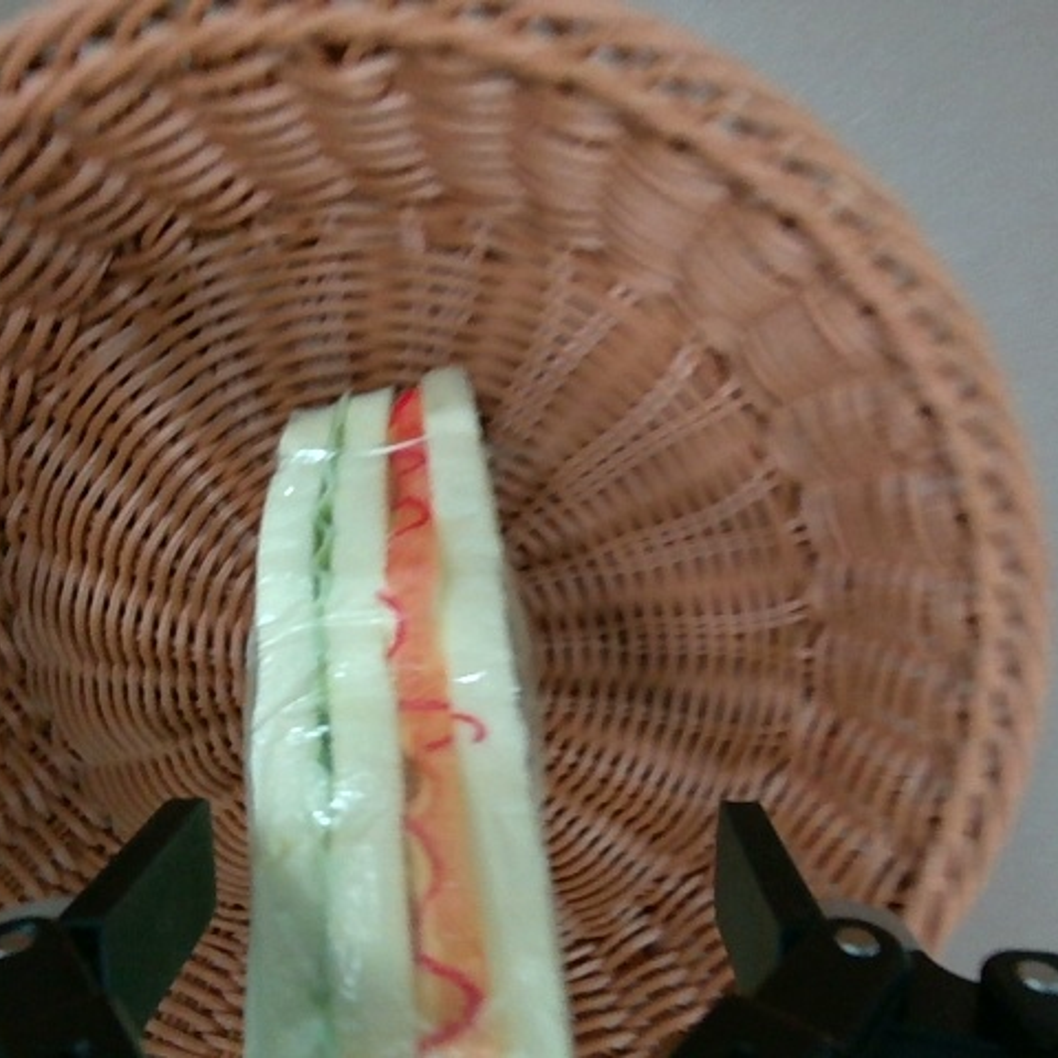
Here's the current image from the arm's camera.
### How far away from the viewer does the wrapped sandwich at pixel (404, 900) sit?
5.3 inches

